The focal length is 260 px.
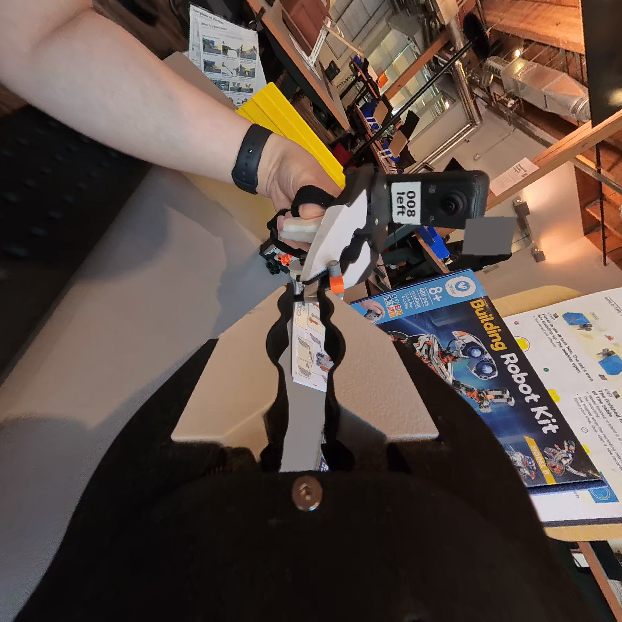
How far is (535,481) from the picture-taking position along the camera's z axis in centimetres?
29.2

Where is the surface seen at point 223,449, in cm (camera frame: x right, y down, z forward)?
(-2.1, 3.3, 6.2)

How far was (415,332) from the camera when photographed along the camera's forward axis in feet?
1.409

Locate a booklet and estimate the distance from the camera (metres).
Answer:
(309,346), 0.389 metres

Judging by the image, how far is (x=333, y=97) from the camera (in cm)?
162.3

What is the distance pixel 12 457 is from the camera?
14.7cm

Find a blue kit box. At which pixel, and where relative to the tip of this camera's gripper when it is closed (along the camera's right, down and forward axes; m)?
(471, 370), offset (0.230, 0.098, 0.218)

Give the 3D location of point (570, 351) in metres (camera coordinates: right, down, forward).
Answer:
(0.399, 0.063, 0.402)

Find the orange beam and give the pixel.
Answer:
(336,283)

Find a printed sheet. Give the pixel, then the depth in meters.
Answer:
(572, 370), 0.389 meters

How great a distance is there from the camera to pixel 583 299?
428 millimetres

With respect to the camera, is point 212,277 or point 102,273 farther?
point 212,277

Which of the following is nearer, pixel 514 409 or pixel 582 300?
pixel 514 409

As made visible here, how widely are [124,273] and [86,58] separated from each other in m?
0.176

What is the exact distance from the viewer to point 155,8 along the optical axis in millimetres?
2027

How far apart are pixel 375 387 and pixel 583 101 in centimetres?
507.6

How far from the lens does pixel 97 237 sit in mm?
225

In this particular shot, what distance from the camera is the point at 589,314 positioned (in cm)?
41.4

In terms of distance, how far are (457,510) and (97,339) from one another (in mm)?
248

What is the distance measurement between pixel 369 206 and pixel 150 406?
20.9cm
